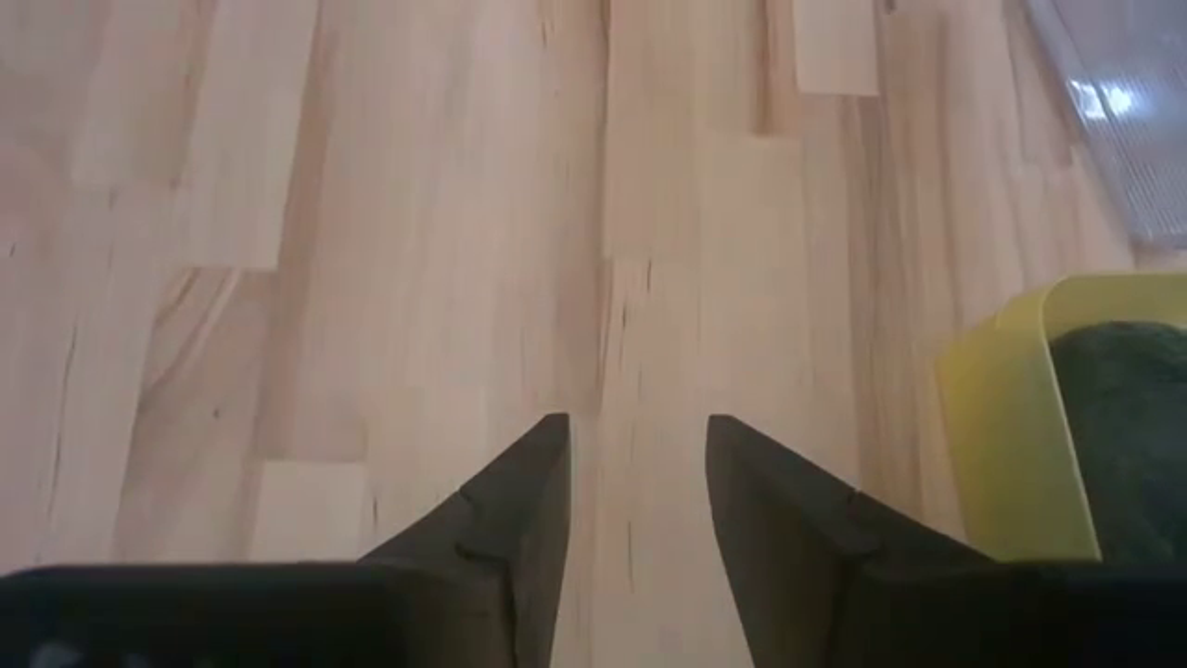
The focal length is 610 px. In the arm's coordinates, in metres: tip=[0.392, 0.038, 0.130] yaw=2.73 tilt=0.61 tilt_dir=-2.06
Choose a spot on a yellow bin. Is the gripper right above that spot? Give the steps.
Yellow bin: pixel (1024, 501)
Going straight down, the gripper lands at: (596, 469)
Offset right in the image ≈ 0.151 m
Offset up in the image ≈ -0.013 m
Image right, in the arm's axes = (cos(yaw), sin(yaw)) = (cos(2.73), sin(2.73)) = (-0.916, 0.400)
Image up, in the arm's axes = (-sin(yaw), cos(yaw)) = (-0.400, -0.916)
Move = offset right × image right + offset up × image up = 0.151 × (-0.916, 0.400) + (-0.013) × (-0.400, -0.916) = (-0.133, 0.072) m
Goal = tip + move = (0.392, 0.038) + (-0.133, 0.072) = (0.259, 0.110) m
Length of the move = √((-0.133)² + 0.072²) = 0.151 m
Lined up (within 0.02 m)? 0.151 ≥ 0.02, so no
